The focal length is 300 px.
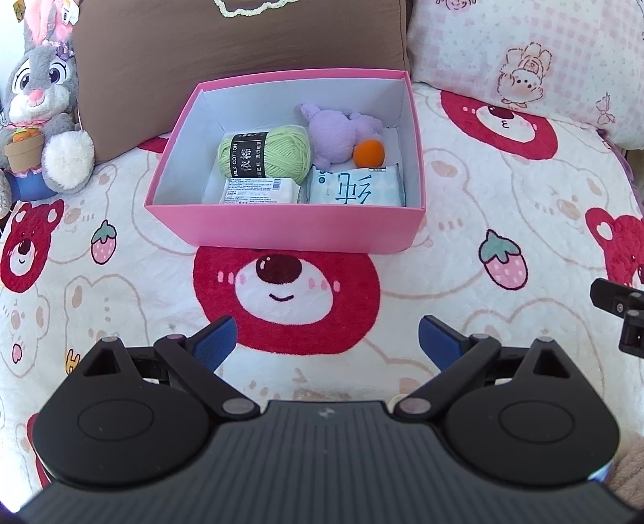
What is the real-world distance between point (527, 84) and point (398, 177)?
315mm

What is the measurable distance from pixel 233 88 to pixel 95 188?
0.338 metres

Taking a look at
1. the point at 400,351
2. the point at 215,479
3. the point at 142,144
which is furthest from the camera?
the point at 142,144

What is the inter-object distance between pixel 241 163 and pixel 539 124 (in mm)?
500

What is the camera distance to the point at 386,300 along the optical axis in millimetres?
321

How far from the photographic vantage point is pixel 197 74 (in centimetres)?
37.7

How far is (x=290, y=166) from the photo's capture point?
0.339m

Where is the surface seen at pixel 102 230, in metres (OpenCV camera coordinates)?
(-0.372, -0.030, 0.402)

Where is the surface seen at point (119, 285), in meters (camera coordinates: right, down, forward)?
(-0.296, 0.053, 0.358)

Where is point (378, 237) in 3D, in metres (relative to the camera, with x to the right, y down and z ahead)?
(0.055, -0.012, 0.302)

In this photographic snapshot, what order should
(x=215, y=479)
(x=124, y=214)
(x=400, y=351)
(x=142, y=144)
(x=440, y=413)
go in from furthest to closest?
(x=142, y=144) → (x=124, y=214) → (x=400, y=351) → (x=440, y=413) → (x=215, y=479)

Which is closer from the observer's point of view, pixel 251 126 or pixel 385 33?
pixel 385 33

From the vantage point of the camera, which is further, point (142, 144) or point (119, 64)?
point (142, 144)

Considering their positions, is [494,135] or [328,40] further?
[494,135]

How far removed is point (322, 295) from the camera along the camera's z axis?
1.085 ft

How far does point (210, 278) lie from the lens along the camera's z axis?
350 millimetres

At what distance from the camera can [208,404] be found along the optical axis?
6.0 cm

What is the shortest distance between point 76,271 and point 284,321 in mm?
378

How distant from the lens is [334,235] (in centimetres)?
30.8

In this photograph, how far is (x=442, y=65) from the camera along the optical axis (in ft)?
1.272

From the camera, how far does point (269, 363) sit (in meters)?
0.298

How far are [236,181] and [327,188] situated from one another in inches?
4.28

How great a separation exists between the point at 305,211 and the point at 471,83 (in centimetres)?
37.8
